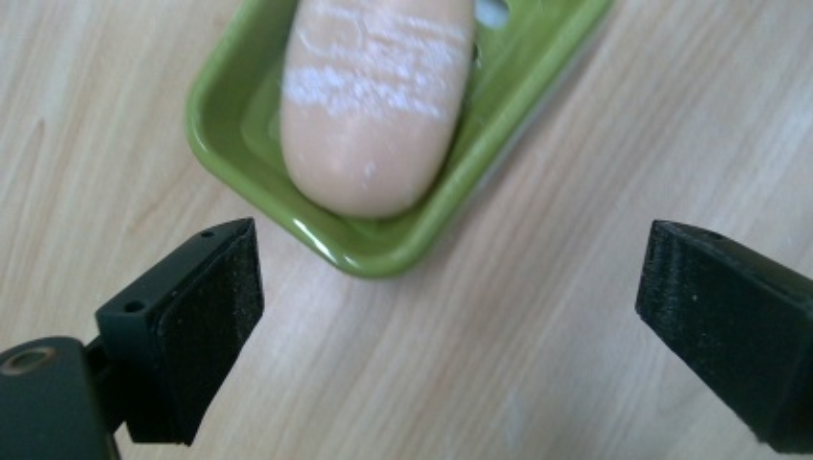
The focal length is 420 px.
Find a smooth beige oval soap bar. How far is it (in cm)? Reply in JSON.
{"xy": [380, 52], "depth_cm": 12.2}
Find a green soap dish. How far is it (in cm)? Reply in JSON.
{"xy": [363, 253], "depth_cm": 12.7}
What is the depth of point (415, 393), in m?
0.172
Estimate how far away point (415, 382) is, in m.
0.171
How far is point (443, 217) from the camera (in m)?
0.127
